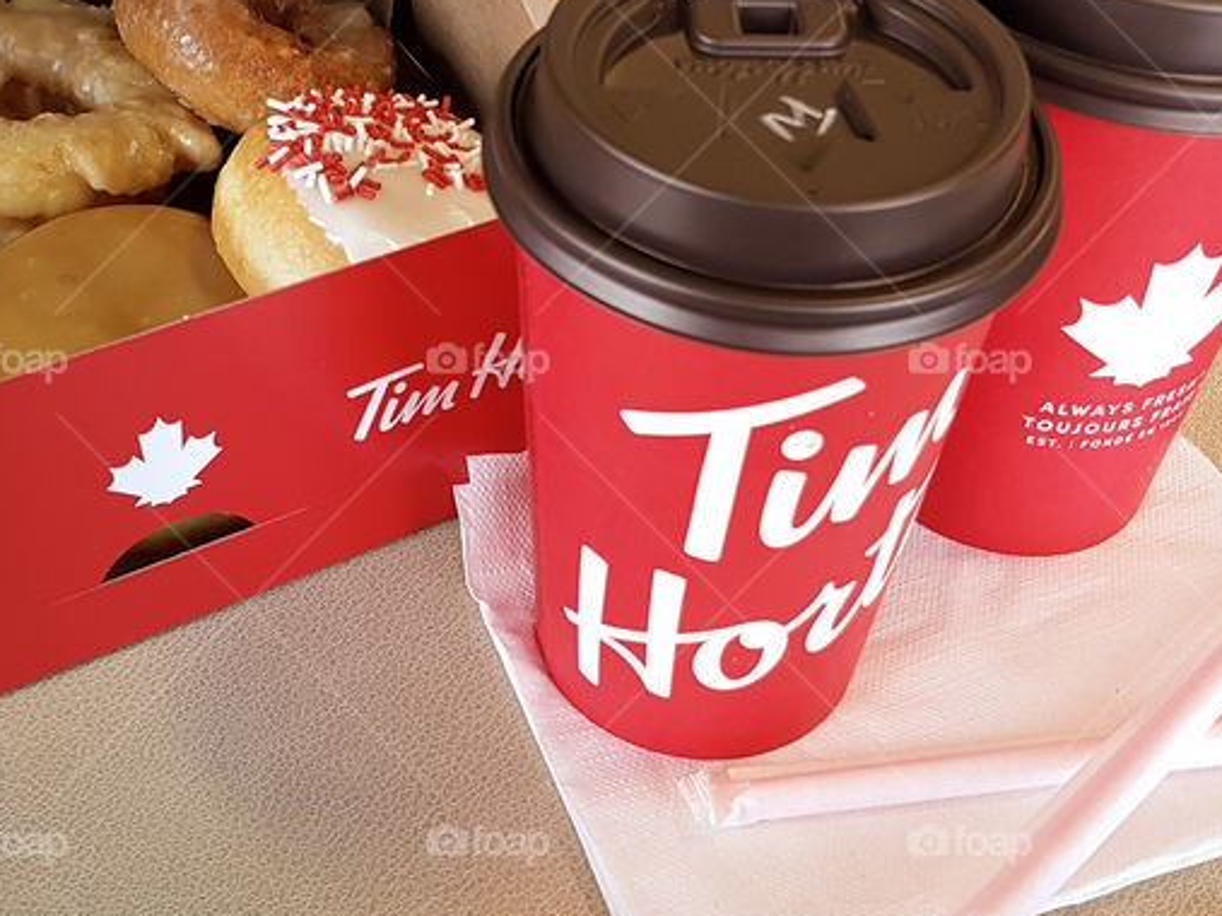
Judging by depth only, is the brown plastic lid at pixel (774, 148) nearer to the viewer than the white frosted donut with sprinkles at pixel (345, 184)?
yes

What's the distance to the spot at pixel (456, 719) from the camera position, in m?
around 0.414 meters

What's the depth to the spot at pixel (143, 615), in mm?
around 425 millimeters

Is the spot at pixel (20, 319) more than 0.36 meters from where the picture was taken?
yes

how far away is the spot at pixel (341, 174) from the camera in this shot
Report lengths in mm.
around 451 millimeters

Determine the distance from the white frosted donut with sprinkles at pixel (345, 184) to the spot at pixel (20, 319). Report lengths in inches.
around 3.0 inches

